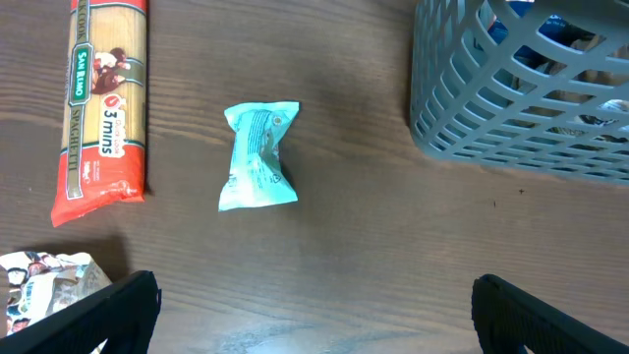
Relative to the fingertips, the closer of the teal packet at 257,188 and the white printed packet at 57,279 is the teal packet.
